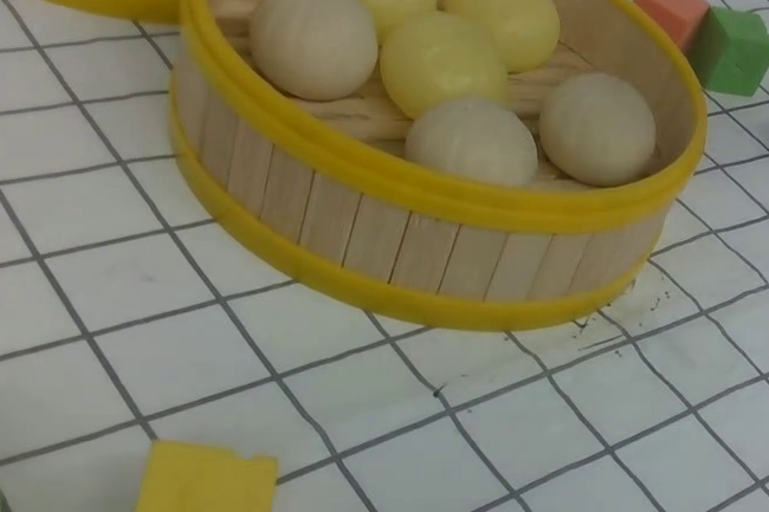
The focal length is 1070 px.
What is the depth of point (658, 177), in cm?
40.9
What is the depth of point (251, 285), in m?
0.391
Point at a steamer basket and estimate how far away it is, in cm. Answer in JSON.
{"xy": [452, 252], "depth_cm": 38.5}
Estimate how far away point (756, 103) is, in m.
0.636
